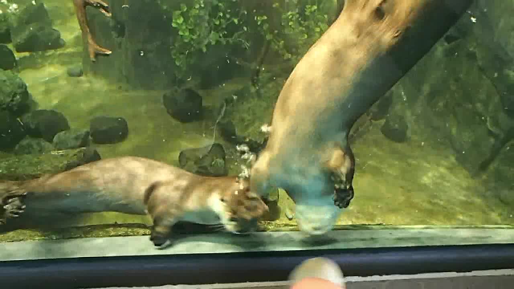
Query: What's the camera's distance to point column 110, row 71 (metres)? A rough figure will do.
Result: 2.65 m or so.
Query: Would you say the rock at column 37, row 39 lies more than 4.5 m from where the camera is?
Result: no
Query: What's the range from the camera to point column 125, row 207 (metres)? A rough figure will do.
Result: 2.82 m, roughly.
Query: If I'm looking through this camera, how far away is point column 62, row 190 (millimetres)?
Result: About 2771 mm.
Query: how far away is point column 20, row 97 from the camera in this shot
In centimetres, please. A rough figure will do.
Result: The depth is 264 cm.
